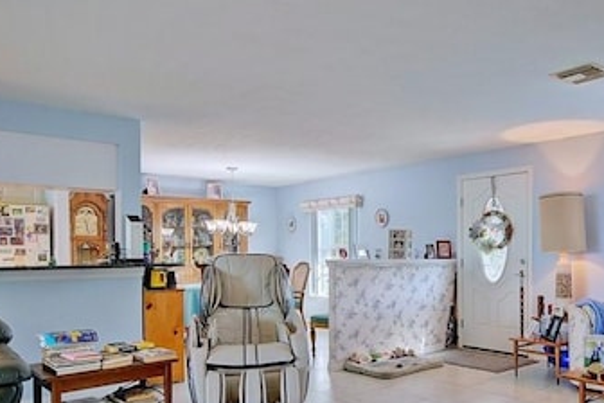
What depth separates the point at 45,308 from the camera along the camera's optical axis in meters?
4.46

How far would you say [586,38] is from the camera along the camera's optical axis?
9.10ft

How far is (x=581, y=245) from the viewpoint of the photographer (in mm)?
4634

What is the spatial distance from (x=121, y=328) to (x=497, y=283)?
383 centimetres

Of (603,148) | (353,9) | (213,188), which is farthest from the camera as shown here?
(213,188)

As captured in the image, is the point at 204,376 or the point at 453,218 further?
the point at 453,218

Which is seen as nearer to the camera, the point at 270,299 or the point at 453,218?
the point at 270,299

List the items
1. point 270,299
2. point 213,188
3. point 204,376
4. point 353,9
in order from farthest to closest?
point 213,188 → point 270,299 → point 204,376 → point 353,9

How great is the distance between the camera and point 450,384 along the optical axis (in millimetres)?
4422

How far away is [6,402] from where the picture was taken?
289cm

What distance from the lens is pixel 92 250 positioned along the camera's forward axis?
7167 mm

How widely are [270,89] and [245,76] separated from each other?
292 millimetres

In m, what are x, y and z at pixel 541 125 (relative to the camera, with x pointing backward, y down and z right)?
(-4.66, -0.71, 2.22)

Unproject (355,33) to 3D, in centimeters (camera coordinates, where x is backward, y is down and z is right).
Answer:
(-293, -89, 31)

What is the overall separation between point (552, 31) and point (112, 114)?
11.9 ft

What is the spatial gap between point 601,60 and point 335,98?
1905 millimetres

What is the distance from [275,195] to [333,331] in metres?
4.76

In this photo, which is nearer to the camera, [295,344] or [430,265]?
[295,344]

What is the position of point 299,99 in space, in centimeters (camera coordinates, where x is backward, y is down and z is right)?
(-426, -77, 2)

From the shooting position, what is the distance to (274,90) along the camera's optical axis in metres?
4.06

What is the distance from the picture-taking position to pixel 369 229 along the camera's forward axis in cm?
764

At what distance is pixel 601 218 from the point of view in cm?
476

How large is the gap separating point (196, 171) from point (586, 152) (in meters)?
5.45
